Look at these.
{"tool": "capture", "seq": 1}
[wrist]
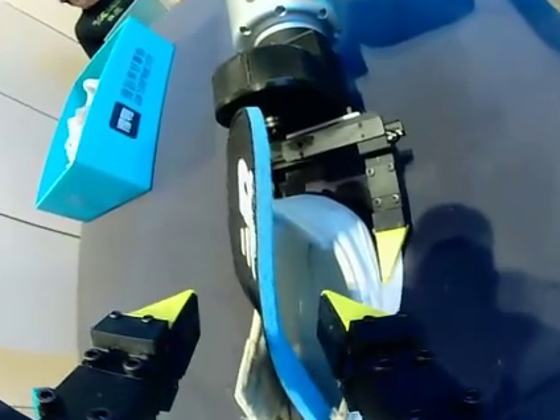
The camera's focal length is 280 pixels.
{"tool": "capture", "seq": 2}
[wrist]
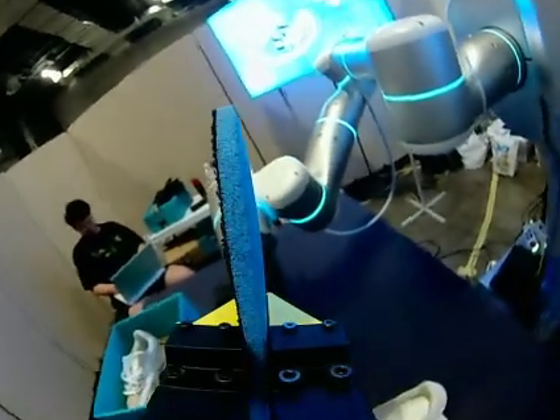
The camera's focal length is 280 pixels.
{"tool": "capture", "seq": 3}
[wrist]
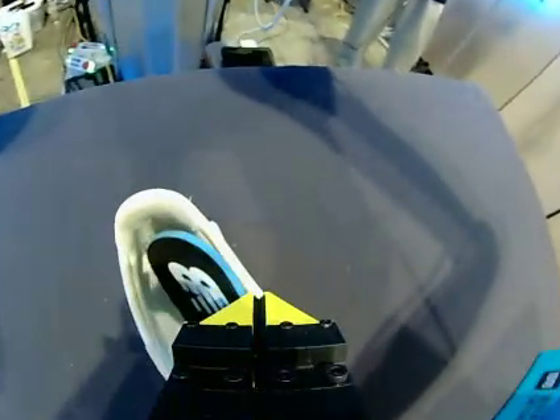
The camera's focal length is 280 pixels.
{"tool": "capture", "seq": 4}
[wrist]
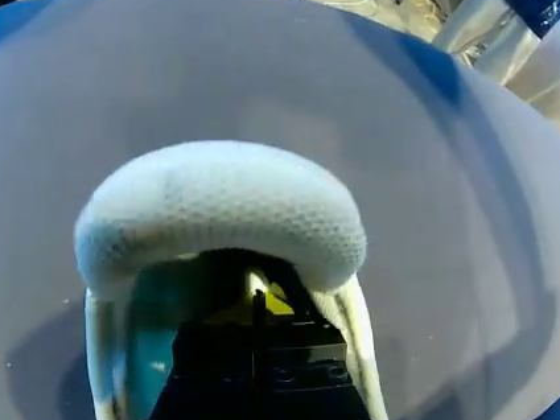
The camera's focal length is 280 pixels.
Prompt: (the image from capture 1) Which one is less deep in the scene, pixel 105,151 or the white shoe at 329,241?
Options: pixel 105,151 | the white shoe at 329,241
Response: the white shoe at 329,241

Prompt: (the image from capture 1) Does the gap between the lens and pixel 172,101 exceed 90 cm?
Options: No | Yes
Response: No

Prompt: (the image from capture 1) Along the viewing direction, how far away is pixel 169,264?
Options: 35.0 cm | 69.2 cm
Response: 35.0 cm

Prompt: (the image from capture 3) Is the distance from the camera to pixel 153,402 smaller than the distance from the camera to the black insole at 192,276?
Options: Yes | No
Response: No

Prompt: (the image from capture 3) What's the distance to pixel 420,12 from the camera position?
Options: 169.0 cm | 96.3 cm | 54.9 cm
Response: 96.3 cm

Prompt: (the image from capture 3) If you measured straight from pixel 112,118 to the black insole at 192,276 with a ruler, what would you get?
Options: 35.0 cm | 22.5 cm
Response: 22.5 cm

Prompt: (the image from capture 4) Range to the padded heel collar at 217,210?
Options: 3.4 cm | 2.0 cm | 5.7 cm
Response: 5.7 cm

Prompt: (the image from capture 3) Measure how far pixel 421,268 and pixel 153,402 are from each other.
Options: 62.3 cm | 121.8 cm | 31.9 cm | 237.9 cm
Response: 31.9 cm

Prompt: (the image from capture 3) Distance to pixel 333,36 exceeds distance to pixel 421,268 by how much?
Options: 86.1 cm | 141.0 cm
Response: 141.0 cm

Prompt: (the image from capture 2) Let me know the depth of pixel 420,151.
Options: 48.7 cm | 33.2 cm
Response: 33.2 cm

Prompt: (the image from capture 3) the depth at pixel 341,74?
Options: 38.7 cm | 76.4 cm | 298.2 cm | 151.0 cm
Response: 38.7 cm

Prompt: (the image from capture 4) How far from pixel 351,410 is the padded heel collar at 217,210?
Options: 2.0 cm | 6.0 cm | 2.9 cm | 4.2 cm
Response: 6.0 cm

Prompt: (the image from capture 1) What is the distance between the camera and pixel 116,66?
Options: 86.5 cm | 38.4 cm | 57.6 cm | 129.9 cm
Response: 38.4 cm

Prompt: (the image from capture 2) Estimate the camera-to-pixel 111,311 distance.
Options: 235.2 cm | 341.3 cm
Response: 235.2 cm

